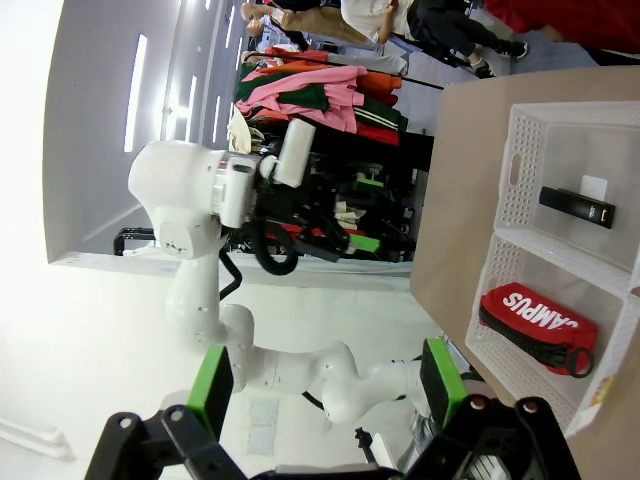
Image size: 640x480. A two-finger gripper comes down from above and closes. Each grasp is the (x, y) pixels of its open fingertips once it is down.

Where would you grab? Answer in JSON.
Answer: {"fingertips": [[576, 222], [585, 188]]}

